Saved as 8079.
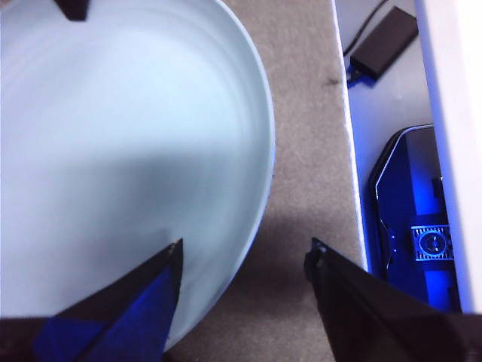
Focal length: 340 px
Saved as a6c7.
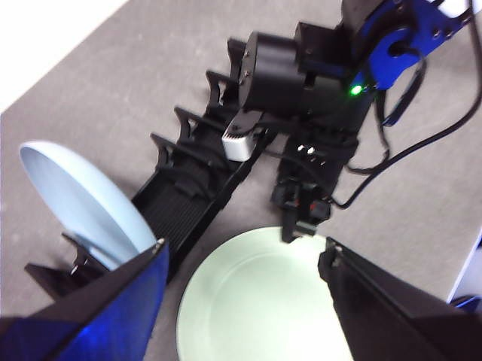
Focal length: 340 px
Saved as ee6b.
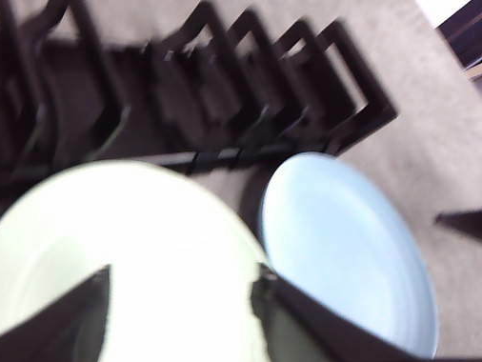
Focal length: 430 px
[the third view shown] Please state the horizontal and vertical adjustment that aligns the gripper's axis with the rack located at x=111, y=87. Roughly 0.040 m to the left and 0.042 m up.
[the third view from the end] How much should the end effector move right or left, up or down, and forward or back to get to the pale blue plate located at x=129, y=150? Roughly 0.067 m to the left, 0.020 m up and 0.074 m forward.
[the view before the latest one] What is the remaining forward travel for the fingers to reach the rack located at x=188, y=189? That'd be 0.320 m.
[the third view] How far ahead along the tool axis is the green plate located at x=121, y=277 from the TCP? That'd be 0.124 m.
